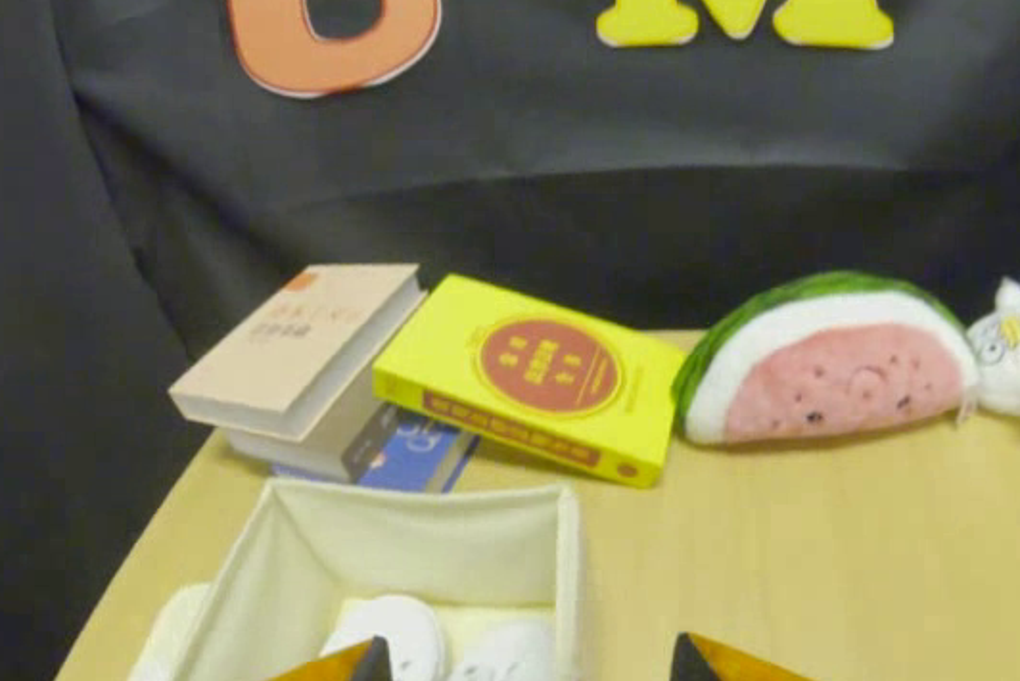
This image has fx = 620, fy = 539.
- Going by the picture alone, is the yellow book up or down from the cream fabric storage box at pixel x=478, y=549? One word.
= up
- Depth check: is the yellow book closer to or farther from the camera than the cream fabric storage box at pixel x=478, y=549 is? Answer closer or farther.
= farther
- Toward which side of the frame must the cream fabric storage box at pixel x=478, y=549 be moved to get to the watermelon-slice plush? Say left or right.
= right
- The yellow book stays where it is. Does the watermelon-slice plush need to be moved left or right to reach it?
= left
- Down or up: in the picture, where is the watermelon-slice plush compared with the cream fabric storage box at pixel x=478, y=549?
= up
